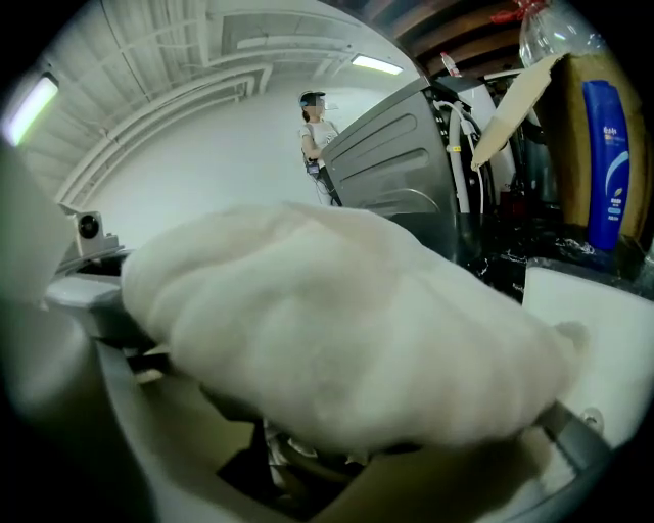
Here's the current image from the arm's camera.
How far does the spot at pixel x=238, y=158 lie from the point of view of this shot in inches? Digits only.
56.0
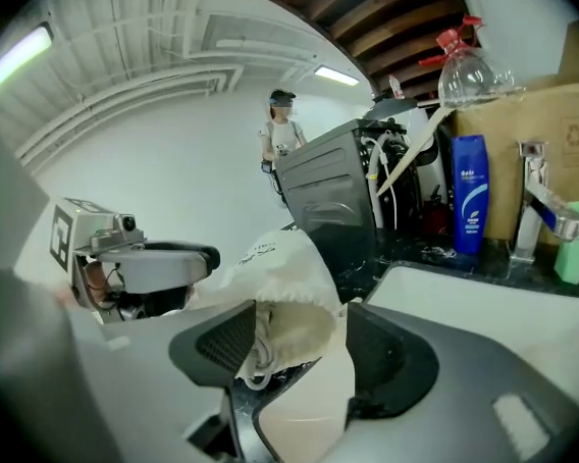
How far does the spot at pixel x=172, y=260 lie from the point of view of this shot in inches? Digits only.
4.2
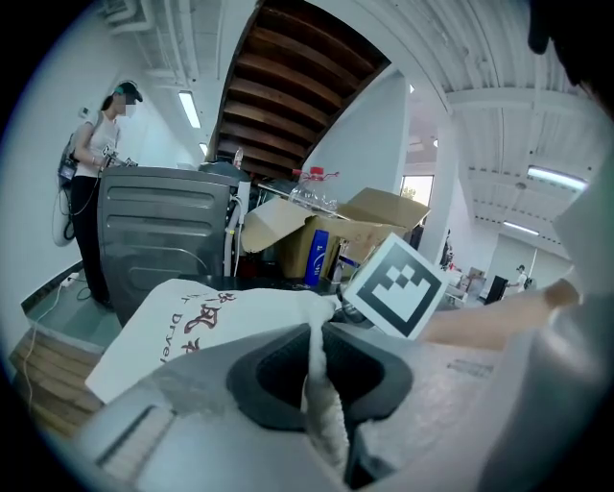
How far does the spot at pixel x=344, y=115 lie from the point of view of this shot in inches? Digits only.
52.1
